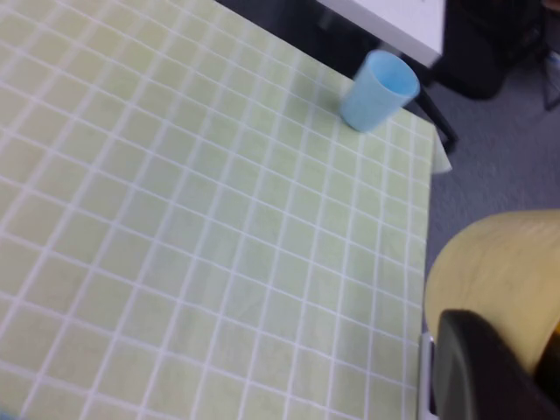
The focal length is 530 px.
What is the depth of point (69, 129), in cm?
56.9
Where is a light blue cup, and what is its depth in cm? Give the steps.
Position in the image: (378, 90)
Endpoints: (345, 122), (404, 62)
Size in the image = √((404 − 345)² + (122 − 62)²) = 84 px
True size ≈ 11.6 cm
Distance = focal length × true size / size in the image = 530 × 11.6 / 84 = 73.2 cm
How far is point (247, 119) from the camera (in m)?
0.700
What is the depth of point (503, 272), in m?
0.110
